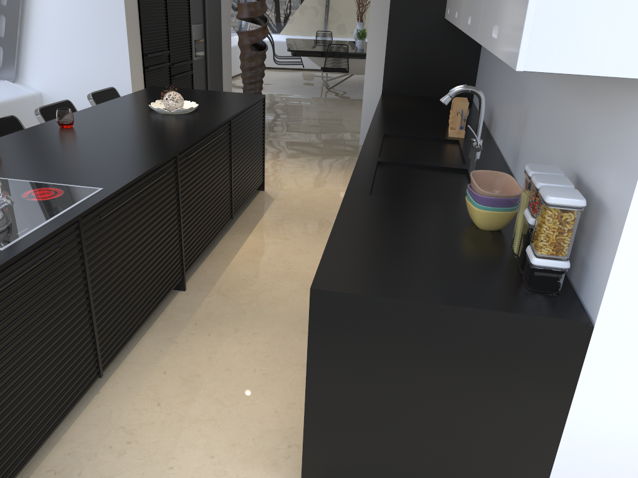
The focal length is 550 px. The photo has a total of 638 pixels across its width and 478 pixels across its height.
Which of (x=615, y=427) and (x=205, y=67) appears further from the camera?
(x=205, y=67)

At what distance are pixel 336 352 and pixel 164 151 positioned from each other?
1702 millimetres

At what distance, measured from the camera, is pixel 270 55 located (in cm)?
1249

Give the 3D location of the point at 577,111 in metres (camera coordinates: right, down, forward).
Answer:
(0.90, -0.45, 1.93)

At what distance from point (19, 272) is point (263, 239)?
7.59 ft

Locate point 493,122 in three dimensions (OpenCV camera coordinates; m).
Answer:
(1.17, -0.78, 3.71)

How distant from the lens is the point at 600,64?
4.25ft

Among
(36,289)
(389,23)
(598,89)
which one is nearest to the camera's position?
(598,89)

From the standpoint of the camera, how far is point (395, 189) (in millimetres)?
2606

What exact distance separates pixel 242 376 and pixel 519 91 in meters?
2.06

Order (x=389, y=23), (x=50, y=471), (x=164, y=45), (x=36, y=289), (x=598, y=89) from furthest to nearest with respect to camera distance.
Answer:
(x=164, y=45), (x=389, y=23), (x=50, y=471), (x=36, y=289), (x=598, y=89)

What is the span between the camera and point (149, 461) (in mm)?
2114

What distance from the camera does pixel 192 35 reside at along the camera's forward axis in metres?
6.51

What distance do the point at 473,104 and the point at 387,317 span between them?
11.7ft

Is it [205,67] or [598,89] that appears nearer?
[598,89]

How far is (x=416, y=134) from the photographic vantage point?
358cm

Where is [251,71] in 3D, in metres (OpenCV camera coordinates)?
(-1.03, -2.55, 8.42)

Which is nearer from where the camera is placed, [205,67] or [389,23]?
[389,23]

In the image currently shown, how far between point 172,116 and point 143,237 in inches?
53.5

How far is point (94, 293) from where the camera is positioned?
2.29 metres

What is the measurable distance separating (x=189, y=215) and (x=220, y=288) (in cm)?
48

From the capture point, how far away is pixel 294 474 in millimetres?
2089

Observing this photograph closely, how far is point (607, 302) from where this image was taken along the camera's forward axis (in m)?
1.53
